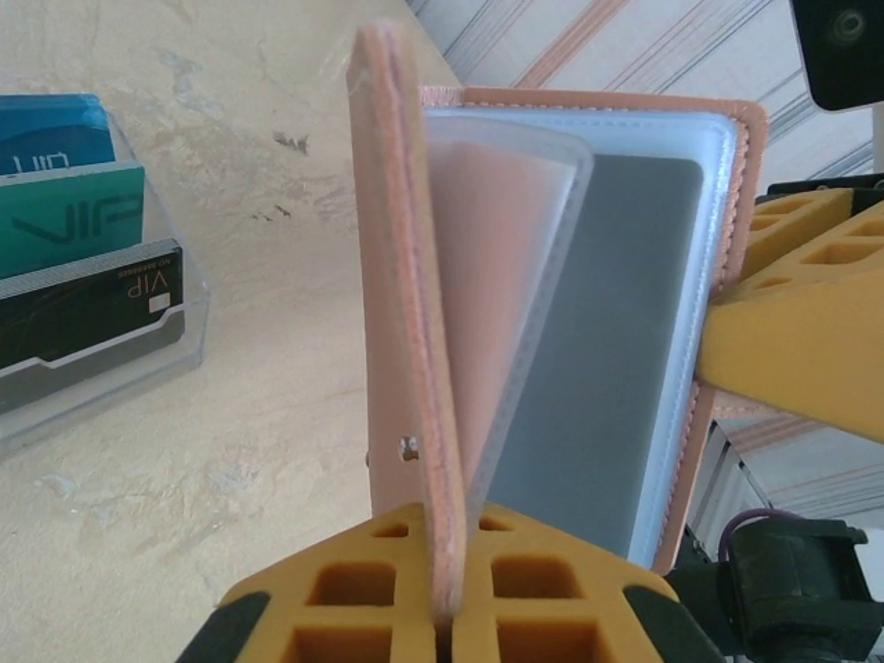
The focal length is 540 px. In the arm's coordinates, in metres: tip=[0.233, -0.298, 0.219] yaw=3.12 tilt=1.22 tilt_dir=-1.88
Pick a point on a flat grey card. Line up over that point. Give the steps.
Flat grey card: pixel (608, 332)
Where the gripper would land: (135, 649)
Error right in the picture ~ 0.018 m
Error up in the picture ~ 0.033 m
Picture right, in the arm's axes = (cos(yaw), sin(yaw)) = (cos(3.12), sin(3.12)) = (-1.000, 0.022)
Picture up, in the arm's axes = (-sin(yaw), cos(yaw)) = (-0.022, -1.000)
Move = error right * picture right + error up * picture up = 0.018 * (-1.000, 0.022) + 0.033 * (-0.022, -1.000) = (-0.019, -0.033) m
Target = tip + move = (0.233, -0.298) + (-0.019, -0.033) = (0.214, -0.331) m
Distance to move = sqrt((-0.019)**2 + (-0.033)**2) = 0.038 m
Lined up before moving (within 0.02 m)? 0.038 >= 0.02, so no
